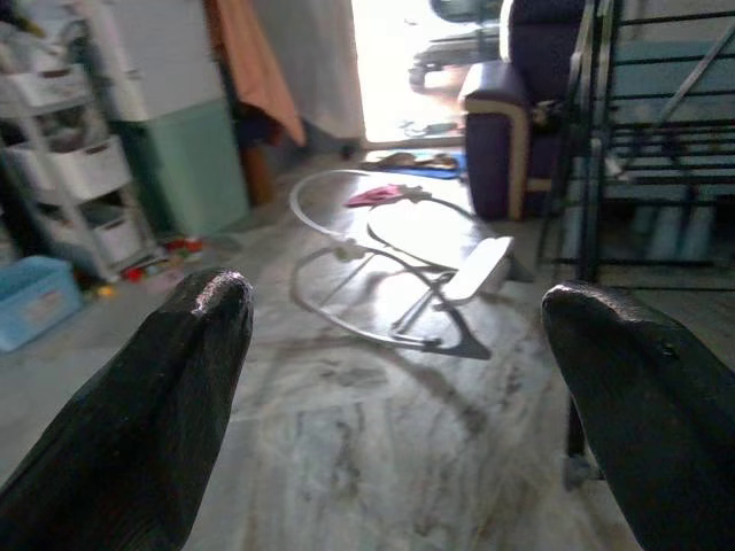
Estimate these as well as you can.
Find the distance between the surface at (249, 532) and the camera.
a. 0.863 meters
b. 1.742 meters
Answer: a
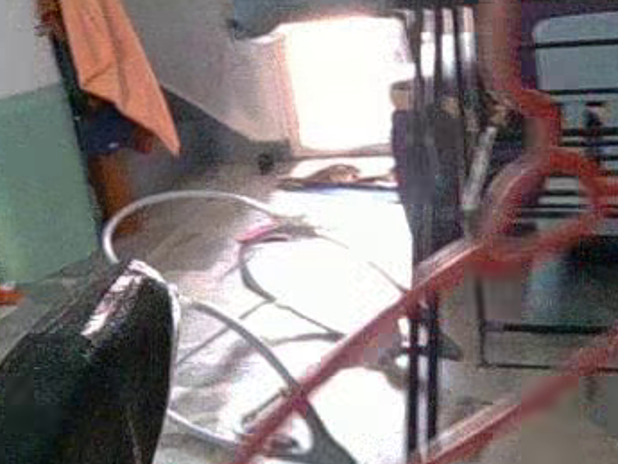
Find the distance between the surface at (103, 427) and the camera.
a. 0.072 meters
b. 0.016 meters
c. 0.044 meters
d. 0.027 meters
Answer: a
